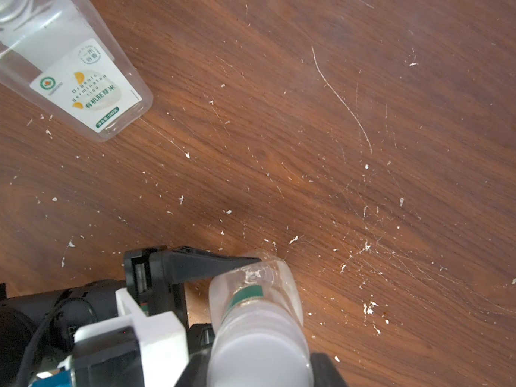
If the white ribbed bottle cap at <3, 14> is towed to the left on screen, is it being pulled toward the squarish bottle at <260, 376>?
A) no
B) yes
-> A
In a mirror-image copy of this photo, is the white ribbed bottle cap at <3, 14> to the left or right of the squarish bottle at <260, 376>?
A) left
B) right
-> B
